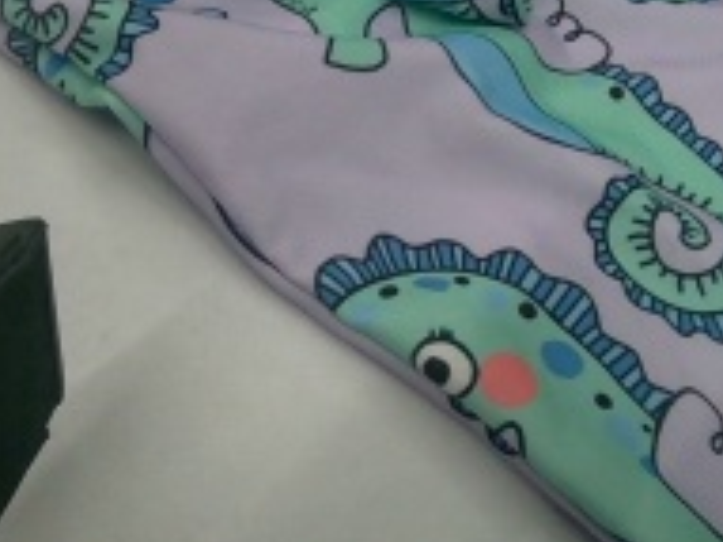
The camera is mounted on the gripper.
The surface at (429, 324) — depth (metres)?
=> 0.121
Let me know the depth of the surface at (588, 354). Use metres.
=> 0.125
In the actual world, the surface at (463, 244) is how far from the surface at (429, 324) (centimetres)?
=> 1.7
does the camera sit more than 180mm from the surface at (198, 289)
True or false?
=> False
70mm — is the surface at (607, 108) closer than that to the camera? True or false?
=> False
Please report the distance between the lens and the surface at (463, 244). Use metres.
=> 0.132
